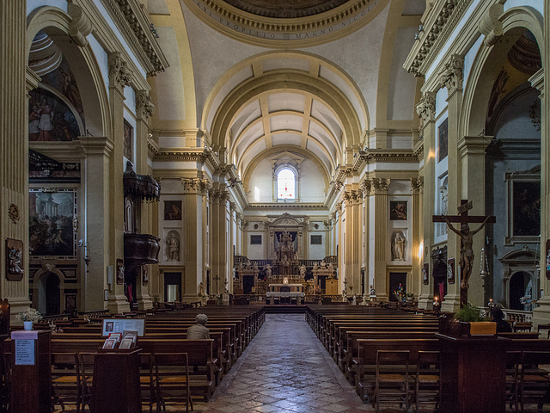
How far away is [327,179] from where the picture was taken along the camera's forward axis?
52.2 metres

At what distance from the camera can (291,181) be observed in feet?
175

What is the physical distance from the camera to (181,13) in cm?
2338

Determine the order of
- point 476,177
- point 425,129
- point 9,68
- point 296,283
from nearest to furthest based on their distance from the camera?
point 9,68 < point 476,177 < point 425,129 < point 296,283

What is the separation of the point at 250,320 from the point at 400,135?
606 inches

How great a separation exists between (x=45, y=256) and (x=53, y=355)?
784cm

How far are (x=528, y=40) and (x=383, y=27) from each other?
1299 centimetres

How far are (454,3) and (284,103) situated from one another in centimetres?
2460

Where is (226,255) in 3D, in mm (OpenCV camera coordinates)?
(-3102, 3157, 34656)

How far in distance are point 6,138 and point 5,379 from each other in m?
3.99

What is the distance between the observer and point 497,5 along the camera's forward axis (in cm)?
1153

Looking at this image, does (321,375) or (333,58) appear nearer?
(321,375)

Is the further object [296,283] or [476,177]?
[296,283]

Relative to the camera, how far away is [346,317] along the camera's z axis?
13.7 m

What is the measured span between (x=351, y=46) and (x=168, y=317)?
18398mm

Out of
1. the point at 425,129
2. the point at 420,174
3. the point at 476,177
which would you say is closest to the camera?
the point at 476,177

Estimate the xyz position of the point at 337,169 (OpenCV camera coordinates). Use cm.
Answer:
(433, -254, 3772)

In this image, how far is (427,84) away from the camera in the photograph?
17062mm

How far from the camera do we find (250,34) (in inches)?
1105

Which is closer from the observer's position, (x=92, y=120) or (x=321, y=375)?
(x=321, y=375)

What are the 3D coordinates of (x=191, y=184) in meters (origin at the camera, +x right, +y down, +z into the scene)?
(-4.20, -1.10, 27.22)

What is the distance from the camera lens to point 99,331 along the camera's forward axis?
358 inches

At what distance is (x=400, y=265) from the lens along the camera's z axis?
2731 centimetres
